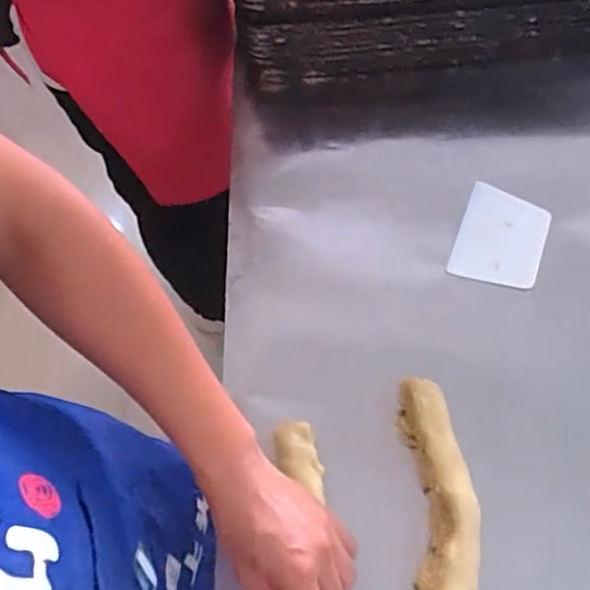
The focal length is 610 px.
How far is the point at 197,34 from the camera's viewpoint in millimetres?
761

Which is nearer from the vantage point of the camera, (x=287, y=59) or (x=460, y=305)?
(x=460, y=305)

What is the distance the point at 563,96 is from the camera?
83.9 centimetres

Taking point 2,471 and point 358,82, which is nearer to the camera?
point 2,471

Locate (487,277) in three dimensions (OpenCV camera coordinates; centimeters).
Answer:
(21.6, -2.1, 68.0)

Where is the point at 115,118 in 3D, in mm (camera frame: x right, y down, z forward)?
(-246, -243, 823)

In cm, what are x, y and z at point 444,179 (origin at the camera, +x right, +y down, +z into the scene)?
(18.6, -14.5, 74.7)

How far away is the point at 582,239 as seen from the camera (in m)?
0.691

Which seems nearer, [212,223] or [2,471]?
[2,471]

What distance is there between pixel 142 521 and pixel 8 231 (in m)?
0.288

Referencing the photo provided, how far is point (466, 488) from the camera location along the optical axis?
558mm

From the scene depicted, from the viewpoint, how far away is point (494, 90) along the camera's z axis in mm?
848

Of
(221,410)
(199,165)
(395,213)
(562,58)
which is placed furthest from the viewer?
(199,165)

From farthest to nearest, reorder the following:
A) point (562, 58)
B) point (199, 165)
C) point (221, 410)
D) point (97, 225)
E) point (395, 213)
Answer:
point (199, 165)
point (562, 58)
point (395, 213)
point (221, 410)
point (97, 225)

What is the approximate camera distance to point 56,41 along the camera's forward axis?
0.738m

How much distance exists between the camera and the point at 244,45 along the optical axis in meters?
0.782

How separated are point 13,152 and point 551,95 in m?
0.738

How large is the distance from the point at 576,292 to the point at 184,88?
0.563 meters

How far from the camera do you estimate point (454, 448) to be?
0.572 metres

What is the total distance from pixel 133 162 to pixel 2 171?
0.532 m

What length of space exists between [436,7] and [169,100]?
1.220 feet

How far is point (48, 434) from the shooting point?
446mm

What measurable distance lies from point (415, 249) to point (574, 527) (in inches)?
12.76
